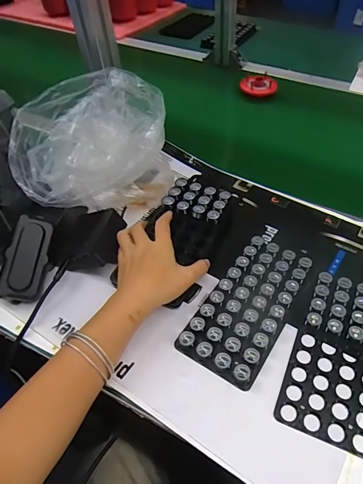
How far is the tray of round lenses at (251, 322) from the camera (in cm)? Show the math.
Endpoints: (287, 248), (212, 371)
Physical span ≈ 17.9 cm
Apparent span = √((287 - 212)² + (371 - 248)²) = 144 px
Focal length ≈ 350 px
Depth = focal length × physical span / apparent span = 350 × 17.9 / 144 = 43.5 cm
